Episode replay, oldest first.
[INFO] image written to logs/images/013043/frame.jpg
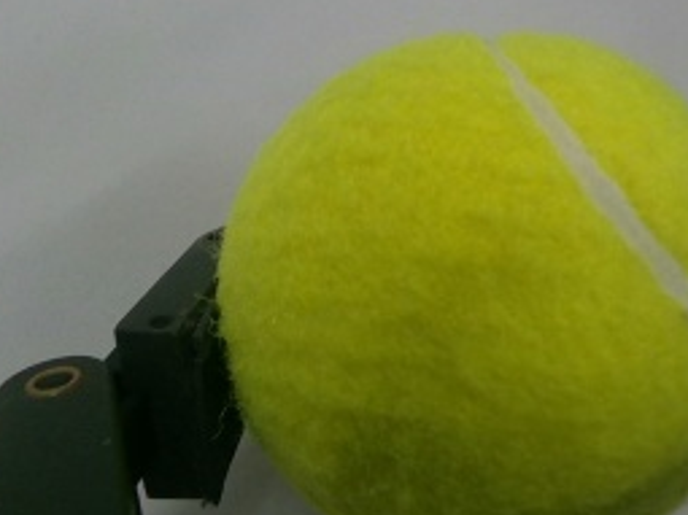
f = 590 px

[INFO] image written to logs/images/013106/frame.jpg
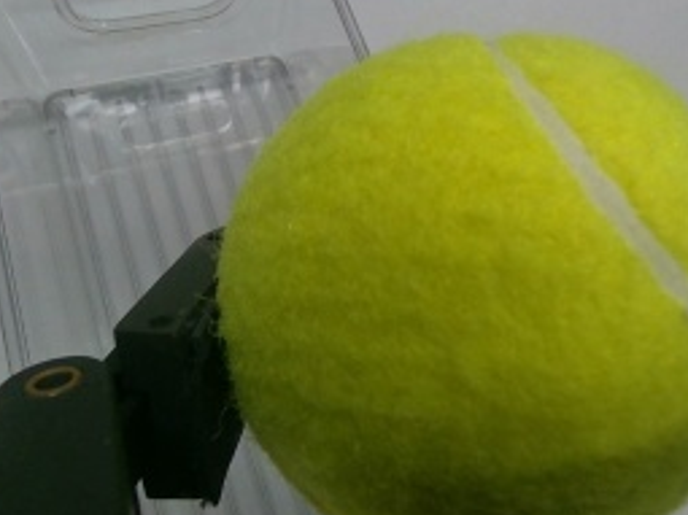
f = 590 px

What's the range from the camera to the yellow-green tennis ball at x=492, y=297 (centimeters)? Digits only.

5.5

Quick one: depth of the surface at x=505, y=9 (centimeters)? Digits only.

28.1

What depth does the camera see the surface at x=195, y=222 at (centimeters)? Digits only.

22.7

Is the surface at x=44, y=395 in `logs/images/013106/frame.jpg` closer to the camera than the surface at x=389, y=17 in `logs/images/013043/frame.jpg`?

yes

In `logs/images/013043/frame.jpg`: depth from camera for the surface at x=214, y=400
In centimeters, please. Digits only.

8.1

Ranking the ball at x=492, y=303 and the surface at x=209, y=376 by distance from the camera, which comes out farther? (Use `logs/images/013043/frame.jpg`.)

surface at x=209, y=376

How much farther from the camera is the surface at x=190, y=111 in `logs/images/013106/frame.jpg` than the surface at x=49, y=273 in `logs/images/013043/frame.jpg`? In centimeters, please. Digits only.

11.9

